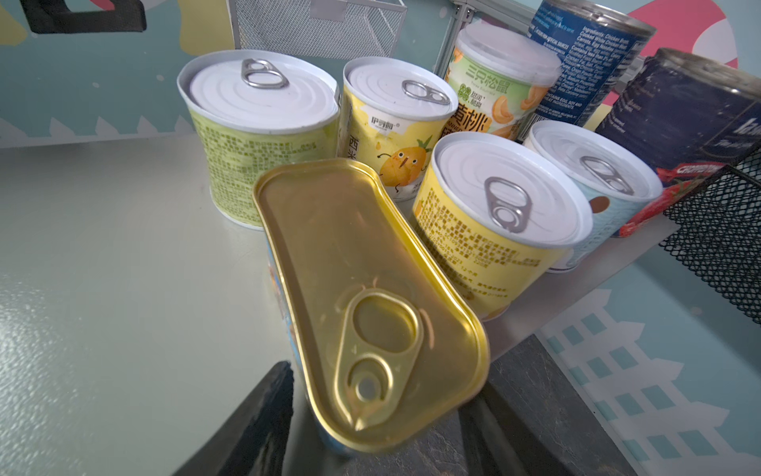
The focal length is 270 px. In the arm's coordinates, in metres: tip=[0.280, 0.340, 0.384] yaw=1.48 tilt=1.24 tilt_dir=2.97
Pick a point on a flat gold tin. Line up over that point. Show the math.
Flat gold tin: at (350, 268)
Spot straight below the gripper: (371, 380)
Offset right in the image ≈ -0.012 m
Offset up in the image ≈ 0.025 m
Image right, in the arm's axes = (cos(yaw), sin(yaw)) = (cos(1.48), sin(1.48)) = (0.091, 0.996)
Image up, in the arm's axes = (-sin(yaw), cos(yaw)) = (-0.996, 0.091)
Move = offset right * image right + offset up * image up = -0.012 * (0.091, 0.996) + 0.025 * (-0.996, 0.091) = (-0.026, -0.010) m
New position = tip + move = (0.280, 0.340) + (-0.026, -0.010) = (0.254, 0.330) m
Distance to move = sqrt((-0.026)^2 + (-0.010)^2) = 0.028 m
Lined up to begin with (within 0.02 m)? 0.028 >= 0.02, so no
